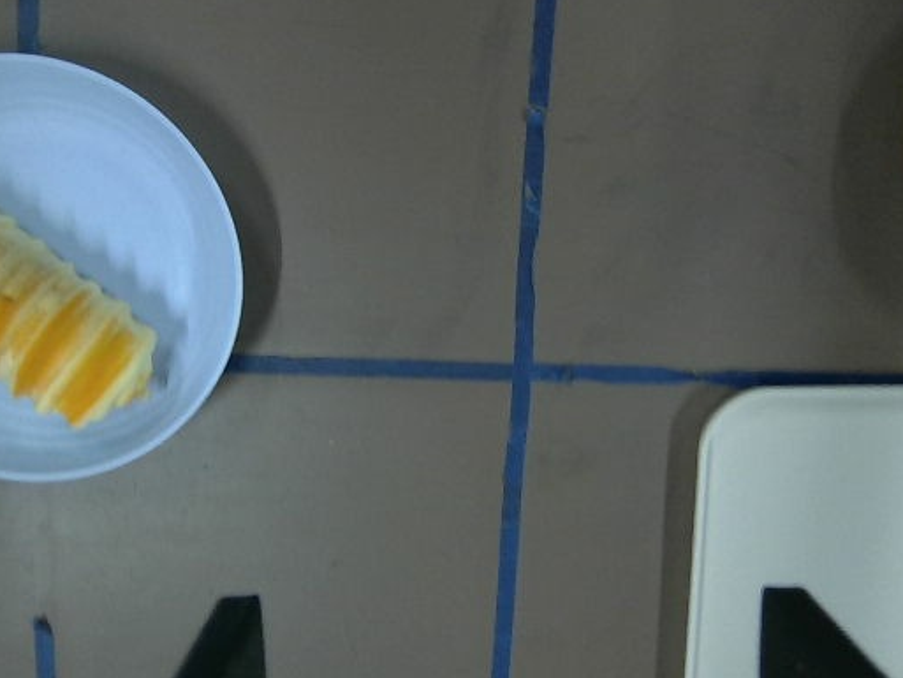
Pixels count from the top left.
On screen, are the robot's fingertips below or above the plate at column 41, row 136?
below
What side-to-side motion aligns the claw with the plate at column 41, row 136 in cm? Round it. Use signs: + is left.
21
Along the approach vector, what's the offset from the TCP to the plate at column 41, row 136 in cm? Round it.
24
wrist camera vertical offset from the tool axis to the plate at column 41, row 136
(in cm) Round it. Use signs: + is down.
-12
